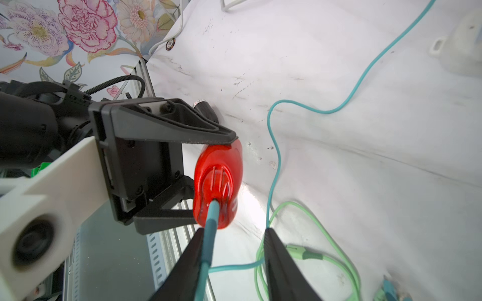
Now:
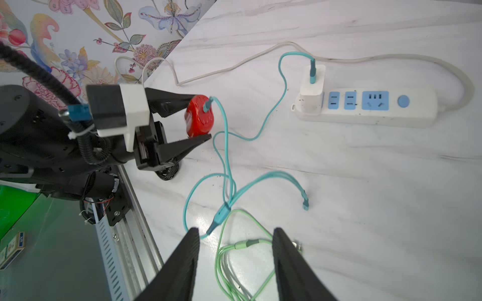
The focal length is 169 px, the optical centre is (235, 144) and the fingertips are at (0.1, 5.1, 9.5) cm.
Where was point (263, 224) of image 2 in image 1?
[331, 234]
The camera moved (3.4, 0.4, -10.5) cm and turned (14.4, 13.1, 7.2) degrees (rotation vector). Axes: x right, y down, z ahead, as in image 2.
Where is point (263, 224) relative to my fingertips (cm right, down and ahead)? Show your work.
Same point in image 1: (331, 234)
Lens distortion: small
Corrected for the turn = (331, 234) rotated by (-14.4, -13.1, -7.2) degrees = (310, 271)
Shift in x = 310 - 263 = 47 px
Pixels from centre = 310 - 235 = 75 px
Depth = (focal length * move right - pixels from centre * move ahead) / shift = (169 * 3.4 - 75 * (-10.5)) / 47 = (574.6 - (-787.5)) / 47 = 1362.1 / 47 = 29.0 cm
Right of the camera: about 4.8 cm
Down from the camera: about 12.9 cm
Offset = (right, down, depth) - fingertips = (4.8, 12.9, 29.0) - (0.1, 5.1, 9.5) = (4.7, 7.8, 19.5) cm
Would the fingertips close on that exact spot? no
